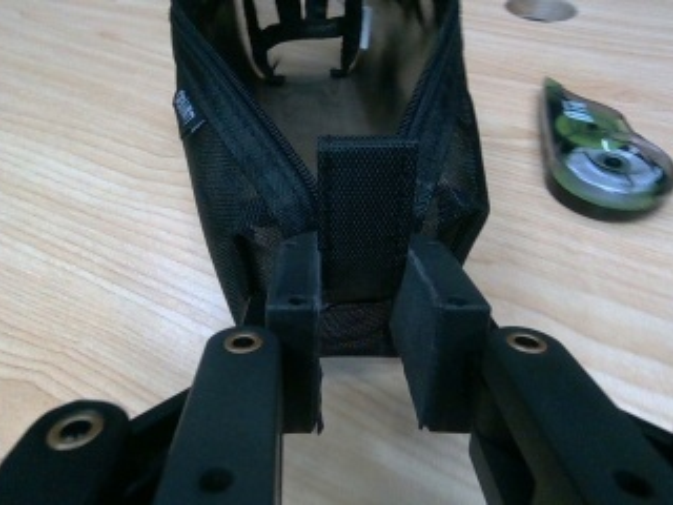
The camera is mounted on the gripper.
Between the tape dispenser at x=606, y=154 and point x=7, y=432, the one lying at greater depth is the tape dispenser at x=606, y=154.
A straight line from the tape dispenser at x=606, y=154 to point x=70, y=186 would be 24.8 cm long.
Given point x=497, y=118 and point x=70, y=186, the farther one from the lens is point x=497, y=118.
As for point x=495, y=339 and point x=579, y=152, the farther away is point x=579, y=152.
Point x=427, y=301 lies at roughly 7.8 cm from the camera.
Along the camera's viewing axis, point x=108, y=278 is 17.8 cm out.
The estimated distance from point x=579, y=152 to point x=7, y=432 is 24.6 cm.
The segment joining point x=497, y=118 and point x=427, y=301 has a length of 20.2 cm.
